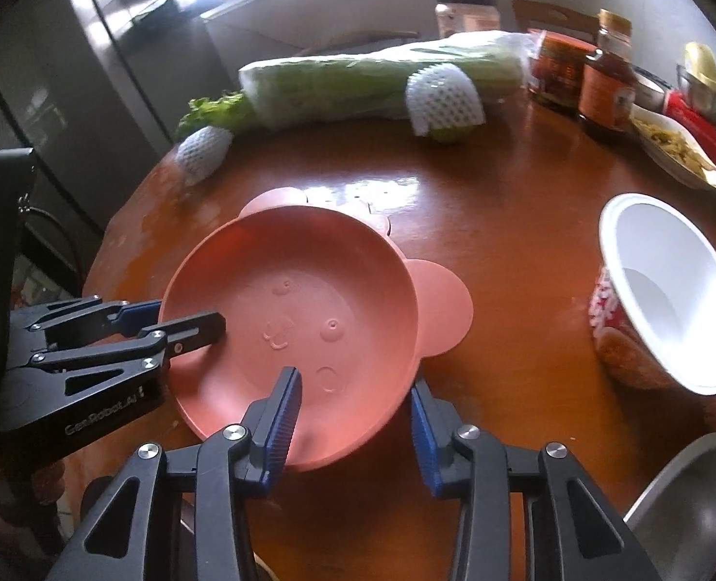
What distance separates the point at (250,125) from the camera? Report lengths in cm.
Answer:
It's about 27.7cm away.
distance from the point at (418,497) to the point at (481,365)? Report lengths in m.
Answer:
0.067m
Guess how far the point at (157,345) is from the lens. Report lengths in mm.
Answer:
Estimated at 110mm.
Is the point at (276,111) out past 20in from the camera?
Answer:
no
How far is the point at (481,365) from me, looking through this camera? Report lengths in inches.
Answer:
About 5.1in.
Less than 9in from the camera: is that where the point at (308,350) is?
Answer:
yes
